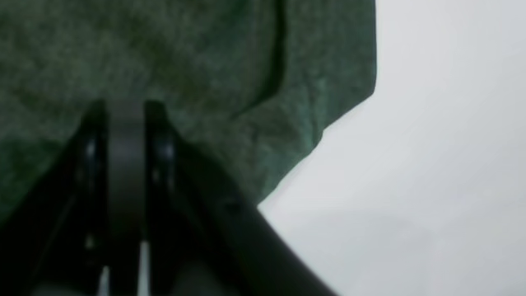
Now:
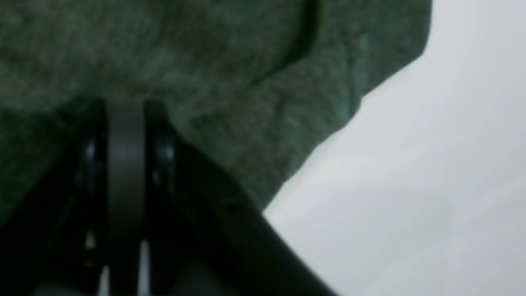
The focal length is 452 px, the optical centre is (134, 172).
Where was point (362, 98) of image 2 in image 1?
[324, 130]
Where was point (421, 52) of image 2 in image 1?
[371, 92]
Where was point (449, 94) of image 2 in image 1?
[400, 133]
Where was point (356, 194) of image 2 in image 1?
[320, 220]
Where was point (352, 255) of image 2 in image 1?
[318, 274]
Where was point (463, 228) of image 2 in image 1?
[415, 251]
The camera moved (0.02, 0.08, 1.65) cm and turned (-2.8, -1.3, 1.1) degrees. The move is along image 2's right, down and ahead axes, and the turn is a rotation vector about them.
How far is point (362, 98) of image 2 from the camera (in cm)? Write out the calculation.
In image 1: (324, 130)
Lens distortion: small
Corrected for the turn = (324, 130) rotated by (2.8, 1.3, -1.1) degrees = (336, 103)
Shift in x = 336 - 362 = -26 px
Pixels from centre = 336 - 134 = 202 px
Depth = (focal length * move right - pixels from centre * move ahead) / shift = (452 * 0.02 - 202 * 1.65) / (-26) = (9.04 - 333.3) / (-26) = -324.26 / (-26) = 12.5 cm
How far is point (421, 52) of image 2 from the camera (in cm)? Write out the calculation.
In image 1: (371, 92)
Lens distortion: small
Corrected for the turn = (371, 92) rotated by (2.8, 1.3, -1.1) degrees = (385, 63)
Shift in x = 385 - 421 = -36 px
Pixels from centre = 385 - 134 = 251 px
Depth = (focal length * move right - pixels from centre * move ahead) / shift = (452 * 0.02 - 251 * 1.65) / (-36) = (9.04 - 414.15) / (-36) = -405.11 / (-36) = 11.3 cm
